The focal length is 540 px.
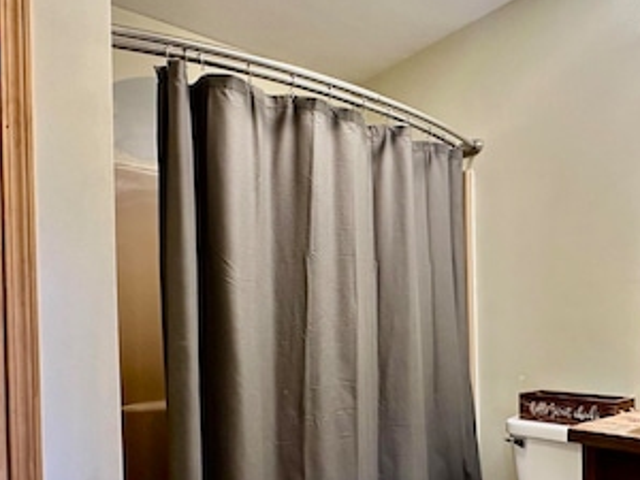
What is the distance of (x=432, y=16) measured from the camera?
7.72 feet

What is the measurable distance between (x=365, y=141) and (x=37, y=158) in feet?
3.35

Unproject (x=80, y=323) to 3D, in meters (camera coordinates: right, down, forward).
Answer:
(-0.50, 0.19, 1.19)

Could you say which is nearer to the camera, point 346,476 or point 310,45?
point 346,476

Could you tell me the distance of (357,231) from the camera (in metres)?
1.77

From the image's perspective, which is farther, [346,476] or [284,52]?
[284,52]

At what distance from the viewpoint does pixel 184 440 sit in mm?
1340

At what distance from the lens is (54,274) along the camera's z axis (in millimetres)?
1173

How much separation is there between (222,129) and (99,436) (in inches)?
33.5

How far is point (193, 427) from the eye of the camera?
135cm

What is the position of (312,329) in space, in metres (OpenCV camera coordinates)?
(-0.02, 0.28, 1.61)

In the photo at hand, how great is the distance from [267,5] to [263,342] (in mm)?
1426

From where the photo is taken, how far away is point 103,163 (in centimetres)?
128

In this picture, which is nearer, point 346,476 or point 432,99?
point 346,476

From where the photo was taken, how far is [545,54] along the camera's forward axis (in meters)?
2.10

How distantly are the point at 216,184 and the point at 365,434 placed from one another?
0.88 m

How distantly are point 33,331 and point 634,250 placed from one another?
5.69 ft

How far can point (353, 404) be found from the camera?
1.64m

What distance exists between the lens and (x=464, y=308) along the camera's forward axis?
212 cm

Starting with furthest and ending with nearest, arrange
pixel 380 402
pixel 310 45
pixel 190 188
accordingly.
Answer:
pixel 310 45
pixel 380 402
pixel 190 188

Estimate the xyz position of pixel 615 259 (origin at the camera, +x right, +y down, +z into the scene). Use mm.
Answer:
(1009, 75, 1791)

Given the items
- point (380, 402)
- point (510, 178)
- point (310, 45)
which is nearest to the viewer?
point (380, 402)

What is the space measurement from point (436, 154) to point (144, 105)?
1.17 m
